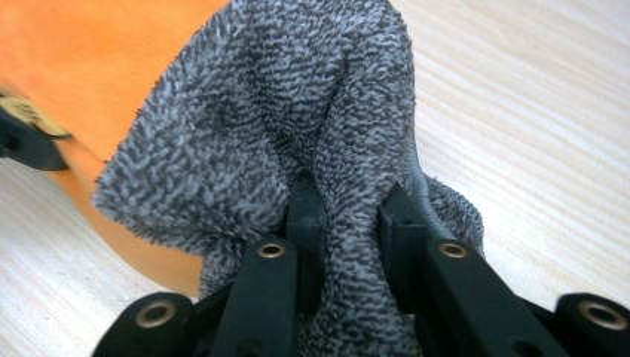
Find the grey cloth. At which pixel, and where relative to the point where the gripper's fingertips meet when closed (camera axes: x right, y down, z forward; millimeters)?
(297,118), offset (-13, -23, -22)

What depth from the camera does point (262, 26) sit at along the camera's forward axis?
0.086 metres

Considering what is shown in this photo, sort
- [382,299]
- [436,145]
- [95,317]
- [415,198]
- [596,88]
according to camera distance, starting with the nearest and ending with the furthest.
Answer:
1. [382,299]
2. [415,198]
3. [95,317]
4. [436,145]
5. [596,88]

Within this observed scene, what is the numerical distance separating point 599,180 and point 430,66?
5.32 inches

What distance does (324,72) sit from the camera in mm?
87

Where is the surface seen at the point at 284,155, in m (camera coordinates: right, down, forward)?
(-0.009, -0.007, 0.101)

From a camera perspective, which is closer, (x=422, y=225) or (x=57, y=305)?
(x=422, y=225)

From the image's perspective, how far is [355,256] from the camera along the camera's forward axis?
3.02 inches

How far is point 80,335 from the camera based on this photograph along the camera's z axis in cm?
15.9

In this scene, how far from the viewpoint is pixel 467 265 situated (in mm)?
65

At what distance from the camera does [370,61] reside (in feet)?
0.283

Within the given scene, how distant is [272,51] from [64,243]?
0.167 m

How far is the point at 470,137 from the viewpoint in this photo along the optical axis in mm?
217

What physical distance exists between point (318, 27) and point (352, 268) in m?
0.063

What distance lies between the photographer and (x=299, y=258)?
76 mm

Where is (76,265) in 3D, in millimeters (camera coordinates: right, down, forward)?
(-127, 47, 171)

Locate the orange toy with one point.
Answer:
(82, 82)

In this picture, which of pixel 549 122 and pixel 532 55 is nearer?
pixel 549 122

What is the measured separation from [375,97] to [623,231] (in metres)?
0.215
